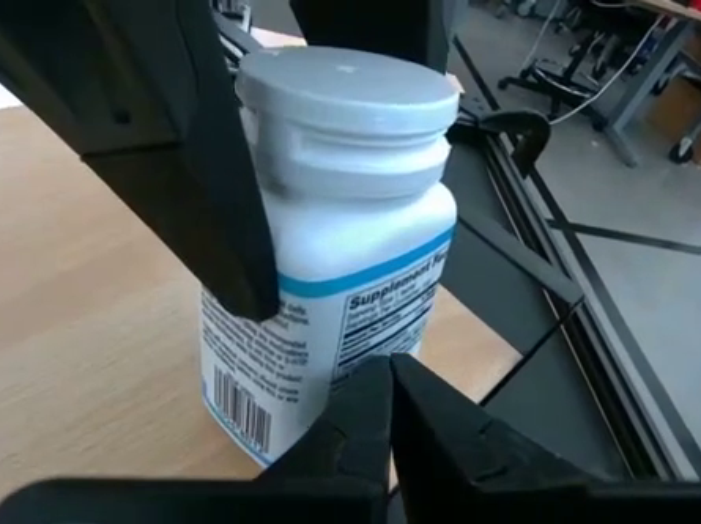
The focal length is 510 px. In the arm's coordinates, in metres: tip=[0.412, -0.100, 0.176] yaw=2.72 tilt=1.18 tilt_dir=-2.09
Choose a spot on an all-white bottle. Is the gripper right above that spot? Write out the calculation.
All-white bottle: pixel (334, 238)
Where the gripper would land: (385, 370)
Gap right in the picture ≈ -0.020 m
Gap up in the picture ≈ 0.000 m
Picture right, in the arm's axes = (cos(yaw), sin(yaw)) = (cos(2.72), sin(2.72)) = (-0.912, 0.409)
Picture up, in the arm's axes = (-sin(yaw), cos(yaw)) = (-0.409, -0.912)
Move = gap right × picture right + gap up × picture up = -0.020 × (-0.912, 0.409) + 0.000 × (-0.409, -0.912) = (0.018, -0.008) m
Goal = tip + move = (0.412, -0.100) + (0.018, -0.008) = (0.430, -0.108) m
Length of the move = √(0.018² + (-0.008)²) = 0.01970 m
Lined up (within 0.02 m)? 0.01970 < 0.02, so yes
